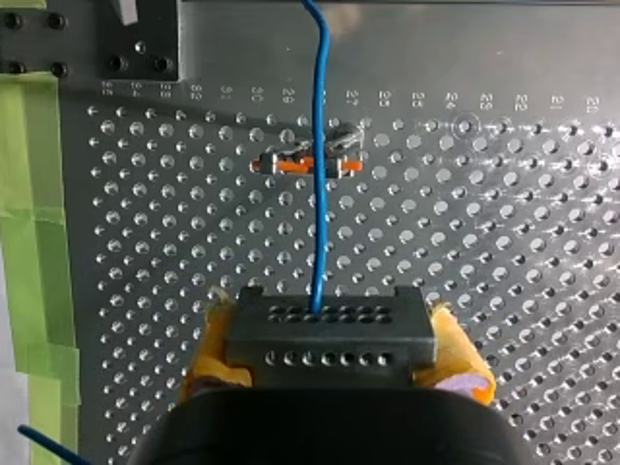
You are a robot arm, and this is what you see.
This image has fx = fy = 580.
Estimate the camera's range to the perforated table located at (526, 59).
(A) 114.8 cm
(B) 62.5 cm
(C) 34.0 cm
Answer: C
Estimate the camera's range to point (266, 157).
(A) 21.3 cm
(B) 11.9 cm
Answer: A
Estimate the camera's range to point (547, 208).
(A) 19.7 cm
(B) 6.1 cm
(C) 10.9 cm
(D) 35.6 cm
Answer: D
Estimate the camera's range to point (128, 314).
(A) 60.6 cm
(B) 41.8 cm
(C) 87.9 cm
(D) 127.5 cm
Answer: B
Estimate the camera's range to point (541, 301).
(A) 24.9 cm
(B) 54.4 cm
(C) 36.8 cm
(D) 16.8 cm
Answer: C
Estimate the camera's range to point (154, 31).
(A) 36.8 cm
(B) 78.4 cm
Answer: A
